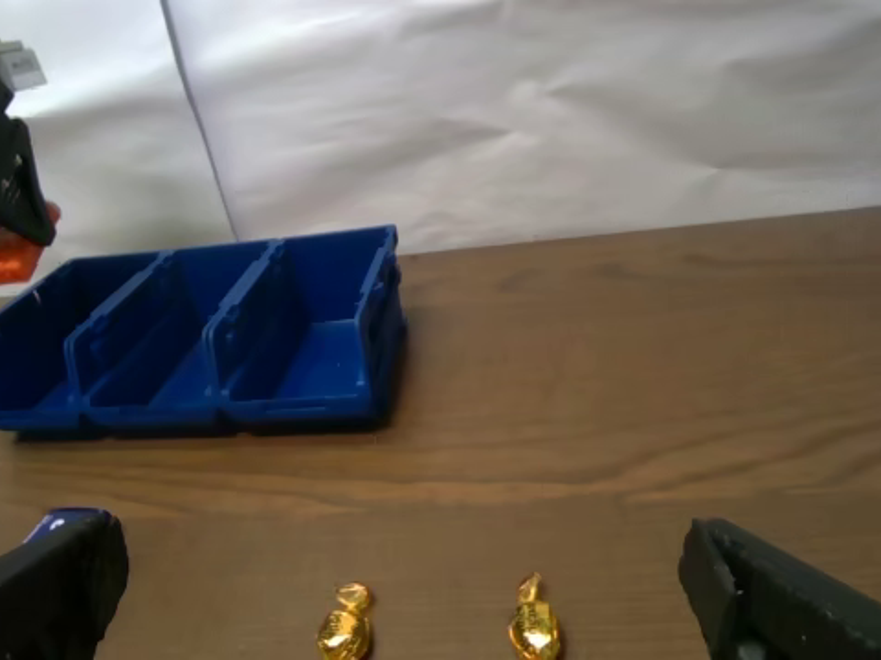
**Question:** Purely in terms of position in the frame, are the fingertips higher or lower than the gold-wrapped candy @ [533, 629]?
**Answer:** Higher.

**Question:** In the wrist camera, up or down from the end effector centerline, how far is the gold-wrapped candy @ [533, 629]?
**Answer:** Down by 6 inches.

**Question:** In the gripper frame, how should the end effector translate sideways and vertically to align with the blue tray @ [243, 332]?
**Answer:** Left by 5 inches, down by 5 inches.

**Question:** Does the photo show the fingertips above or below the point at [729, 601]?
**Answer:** Above.

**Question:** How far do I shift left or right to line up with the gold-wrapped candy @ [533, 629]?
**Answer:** Right by 2 inches.

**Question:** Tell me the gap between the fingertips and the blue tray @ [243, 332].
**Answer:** About 13 inches.

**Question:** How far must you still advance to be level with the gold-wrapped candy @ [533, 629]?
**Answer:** About 3 inches.

